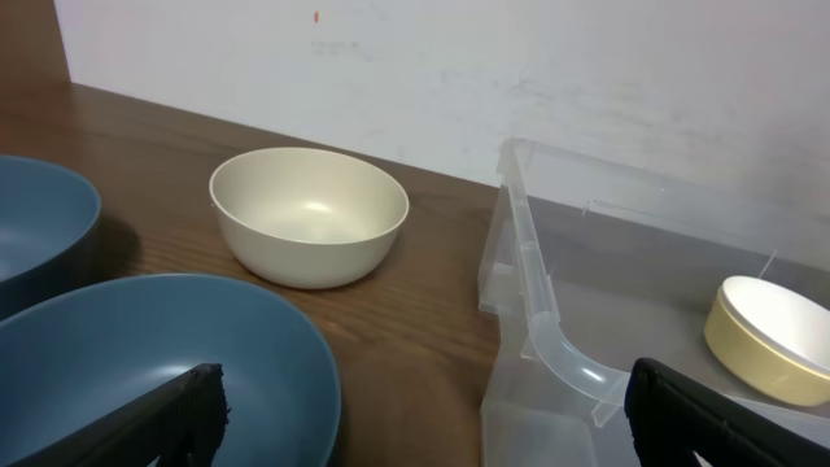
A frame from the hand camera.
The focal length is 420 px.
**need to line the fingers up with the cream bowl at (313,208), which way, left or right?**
left

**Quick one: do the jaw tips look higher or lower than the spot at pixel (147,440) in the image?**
higher

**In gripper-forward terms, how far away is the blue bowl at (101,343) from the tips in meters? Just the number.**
0.117

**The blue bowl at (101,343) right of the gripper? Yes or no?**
no

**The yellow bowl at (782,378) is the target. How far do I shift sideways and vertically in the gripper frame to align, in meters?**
right by 0.294, down by 0.179

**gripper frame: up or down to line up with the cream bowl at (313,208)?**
down

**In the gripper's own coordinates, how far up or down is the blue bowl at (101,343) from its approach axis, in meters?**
down by 0.090

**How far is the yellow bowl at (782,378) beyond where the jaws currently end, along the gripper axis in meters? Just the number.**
0.180

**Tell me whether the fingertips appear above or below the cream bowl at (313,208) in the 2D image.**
below

